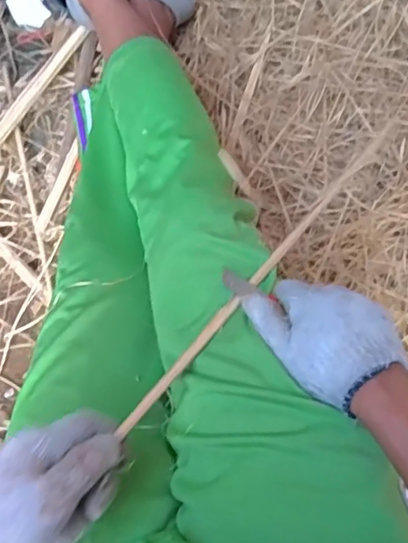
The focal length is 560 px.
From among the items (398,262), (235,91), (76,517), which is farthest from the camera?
(235,91)

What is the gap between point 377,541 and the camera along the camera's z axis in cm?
39.9

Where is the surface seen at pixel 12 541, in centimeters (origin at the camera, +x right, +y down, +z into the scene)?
(-12.4, 17.6, 37.0)

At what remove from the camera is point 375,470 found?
42.2 centimetres

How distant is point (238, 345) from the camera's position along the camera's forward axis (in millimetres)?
496

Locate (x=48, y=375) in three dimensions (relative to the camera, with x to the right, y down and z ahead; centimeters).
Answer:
(-15.3, 10.4, 56.7)

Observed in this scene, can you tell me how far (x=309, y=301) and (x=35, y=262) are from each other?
54.2 cm

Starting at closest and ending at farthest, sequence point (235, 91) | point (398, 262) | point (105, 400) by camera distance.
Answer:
point (105, 400) < point (398, 262) < point (235, 91)

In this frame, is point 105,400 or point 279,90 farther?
point 279,90

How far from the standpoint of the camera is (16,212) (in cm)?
91.5

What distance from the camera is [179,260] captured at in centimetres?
53.9

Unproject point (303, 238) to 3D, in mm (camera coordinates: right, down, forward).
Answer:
(131, -44, 734)

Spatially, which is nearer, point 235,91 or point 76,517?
point 76,517

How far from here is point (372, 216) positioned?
2.421ft

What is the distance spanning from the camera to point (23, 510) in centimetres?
37.4

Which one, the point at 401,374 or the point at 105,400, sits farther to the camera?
the point at 105,400

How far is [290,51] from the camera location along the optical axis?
2.784 ft

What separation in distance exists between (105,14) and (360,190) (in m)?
0.42

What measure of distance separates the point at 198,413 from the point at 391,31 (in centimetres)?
64.5

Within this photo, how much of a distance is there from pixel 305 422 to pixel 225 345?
0.10 meters

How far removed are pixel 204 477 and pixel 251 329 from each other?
0.13 m

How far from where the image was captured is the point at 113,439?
1.448ft

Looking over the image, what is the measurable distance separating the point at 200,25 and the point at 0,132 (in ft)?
1.16
